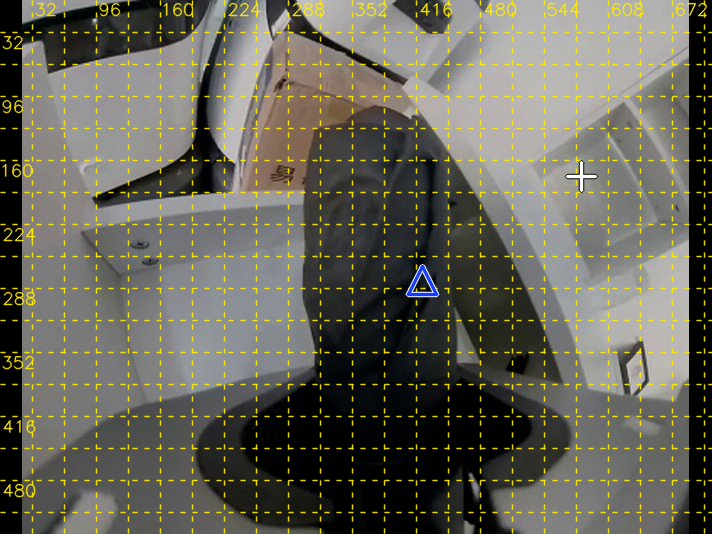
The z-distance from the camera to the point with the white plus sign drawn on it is 38 cm.
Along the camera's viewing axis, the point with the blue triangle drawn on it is 9 cm out.
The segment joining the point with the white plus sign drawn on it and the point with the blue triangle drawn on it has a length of 69 cm.
